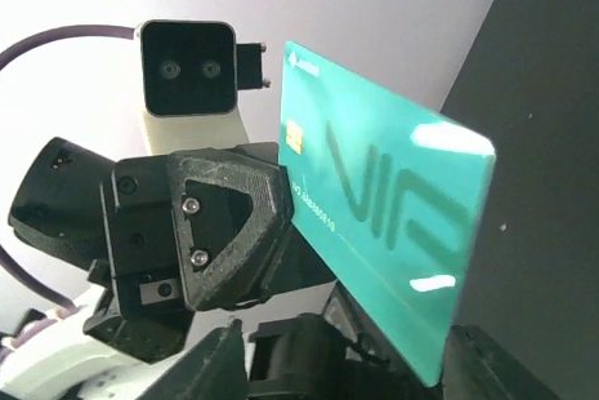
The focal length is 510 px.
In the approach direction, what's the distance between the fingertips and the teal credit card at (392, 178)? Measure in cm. 2.2 cm
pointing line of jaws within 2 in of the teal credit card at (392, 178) yes
